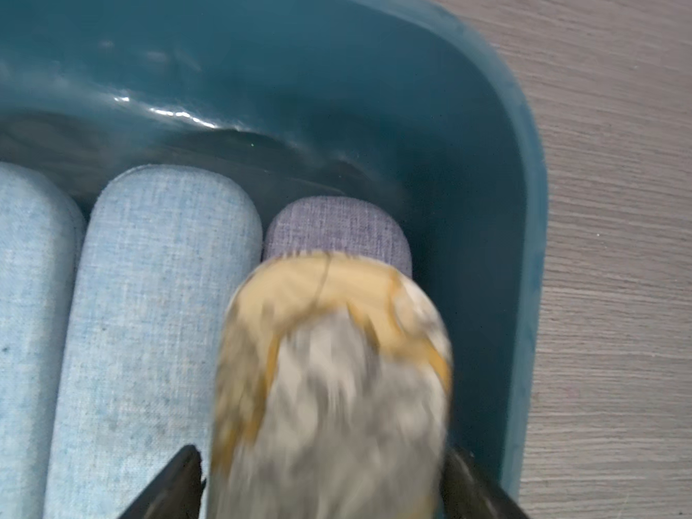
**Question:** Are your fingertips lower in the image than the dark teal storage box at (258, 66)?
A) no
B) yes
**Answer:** B

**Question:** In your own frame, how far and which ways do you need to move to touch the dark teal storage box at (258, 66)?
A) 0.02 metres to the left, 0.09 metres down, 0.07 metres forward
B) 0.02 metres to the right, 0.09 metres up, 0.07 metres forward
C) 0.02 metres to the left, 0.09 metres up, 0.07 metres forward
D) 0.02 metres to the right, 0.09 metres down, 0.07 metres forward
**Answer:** C

